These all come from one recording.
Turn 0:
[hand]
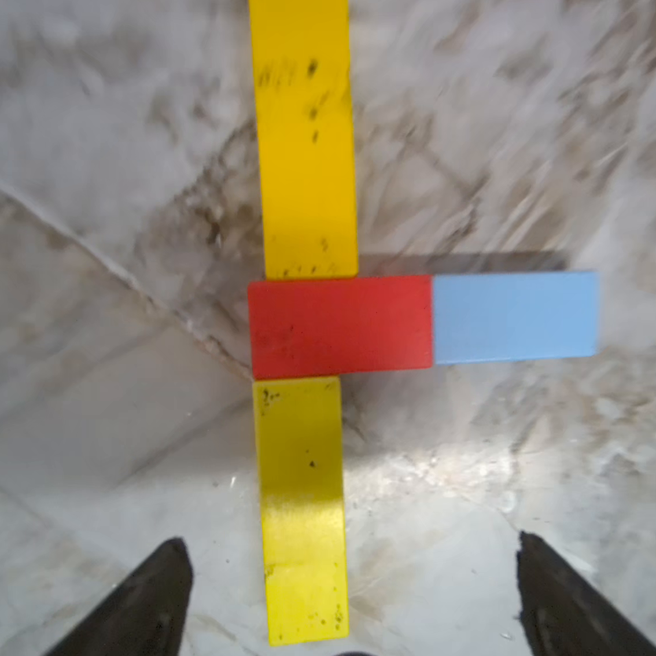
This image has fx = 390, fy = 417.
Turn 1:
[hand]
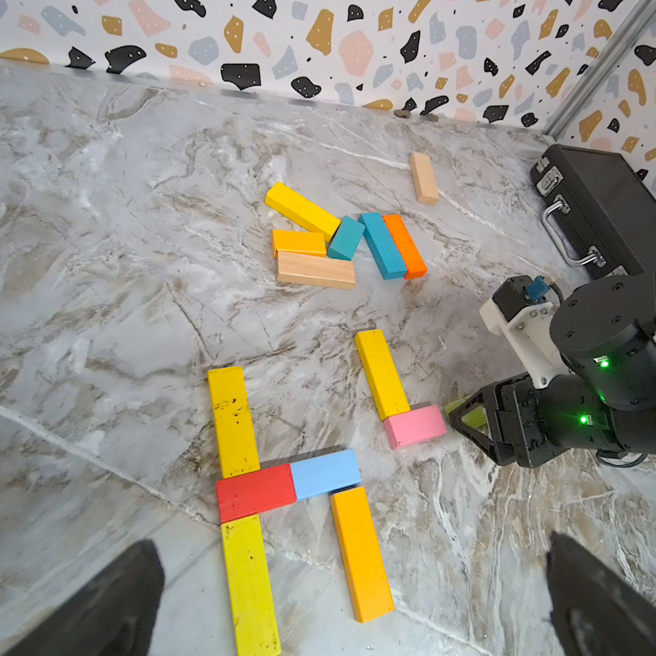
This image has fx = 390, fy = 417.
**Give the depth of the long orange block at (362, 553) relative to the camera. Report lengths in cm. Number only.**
32

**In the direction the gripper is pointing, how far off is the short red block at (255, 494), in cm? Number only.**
16

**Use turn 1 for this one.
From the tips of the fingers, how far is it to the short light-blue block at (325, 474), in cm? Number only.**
25

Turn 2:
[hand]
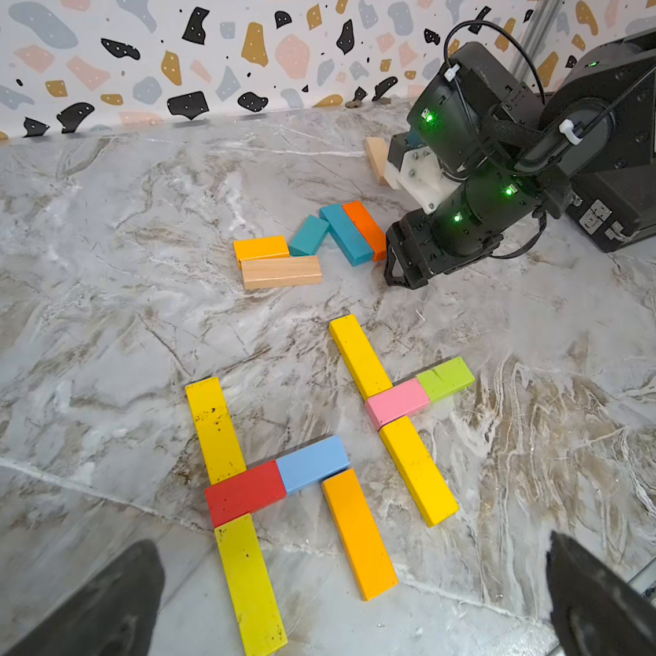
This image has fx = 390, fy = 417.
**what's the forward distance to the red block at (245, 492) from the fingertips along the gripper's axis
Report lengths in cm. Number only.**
17

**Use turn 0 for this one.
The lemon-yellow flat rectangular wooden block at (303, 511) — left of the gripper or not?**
Yep.

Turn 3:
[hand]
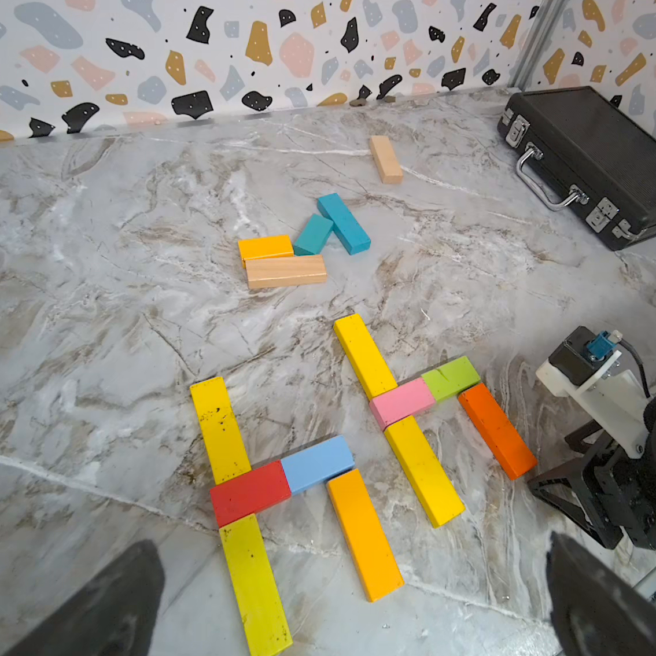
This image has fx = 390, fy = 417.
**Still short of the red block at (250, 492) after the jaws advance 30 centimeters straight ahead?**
Nope.

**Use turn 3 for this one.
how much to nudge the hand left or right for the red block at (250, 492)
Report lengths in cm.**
left by 8

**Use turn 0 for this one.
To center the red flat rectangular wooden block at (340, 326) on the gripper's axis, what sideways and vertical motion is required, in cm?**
left by 0; up by 3

